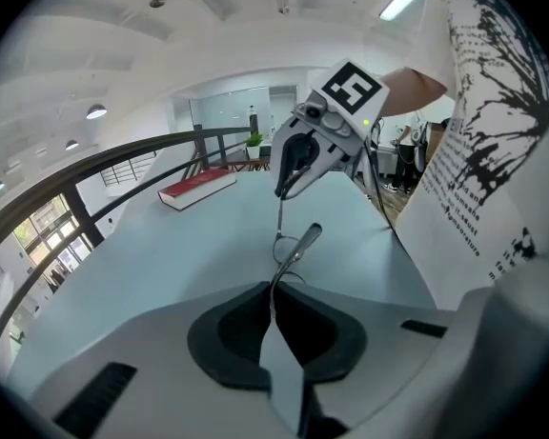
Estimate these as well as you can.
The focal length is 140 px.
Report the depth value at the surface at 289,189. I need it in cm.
19.6
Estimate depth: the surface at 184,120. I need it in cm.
373.9
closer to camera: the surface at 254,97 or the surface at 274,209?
surface at 274,209
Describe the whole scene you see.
I am looking across a pale table in a bright white room, with my dark-tipped gripper at the bottom holding what looks like a pair of glasses. Another gripper with a square black-and-white marker is opposite, with a person's arm behind it, and a red-covered book lies to the left near a dark railing. On the right is a white surface printed with black text and a branching black design.
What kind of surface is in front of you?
It is a smooth, pale tabletop in a bright indoor room.
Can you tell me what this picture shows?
My gripper is holding one end of a thin wire-framed object that looks like a pair of glasses, while another gripper with a black-and-white marker reaches toward it over a pale table.
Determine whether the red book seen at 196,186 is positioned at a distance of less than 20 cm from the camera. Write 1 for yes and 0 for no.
0
